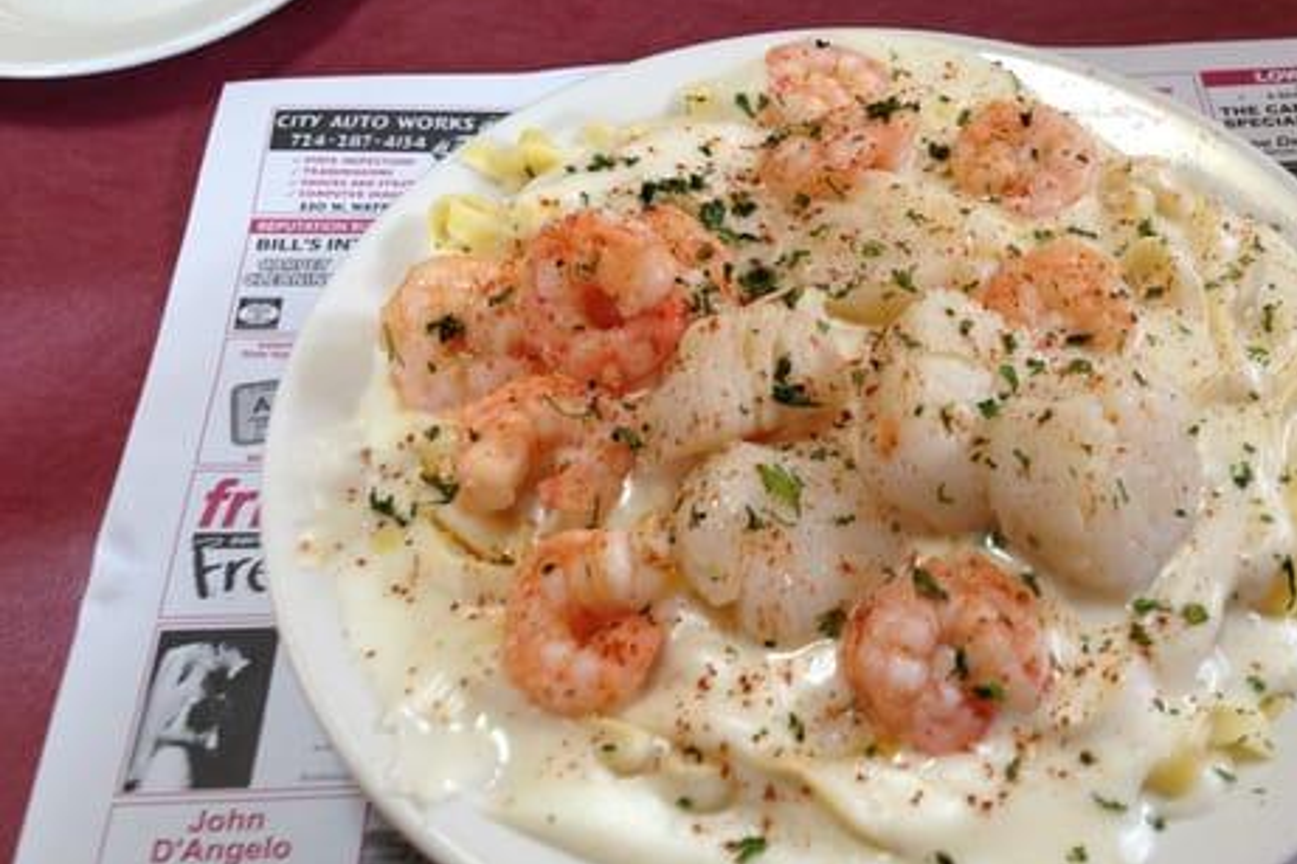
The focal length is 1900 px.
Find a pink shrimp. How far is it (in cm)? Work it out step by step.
Location: (614, 294)
Edges: (530, 344), (710, 237)
Size in pixels = √((710 − 530)² + (344 − 237)²) = 209 px
Real size ≈ 5.0 cm
Depth = focal length × real size ÷ size in pixels = 1900 × 5.0 ÷ 209 = 45.5 cm
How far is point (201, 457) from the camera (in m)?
0.528
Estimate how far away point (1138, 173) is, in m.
0.497
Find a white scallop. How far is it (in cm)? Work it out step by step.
Location: (1095, 479)
Edges: (1025, 386), (1163, 564)
Size in pixels = √((1163 − 1025)² + (564 − 386)²) = 225 px
Real size ≈ 4.9 cm
Depth = focal length × real size ÷ size in pixels = 1900 × 4.9 ÷ 225 = 41.4 cm
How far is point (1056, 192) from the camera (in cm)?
49.7
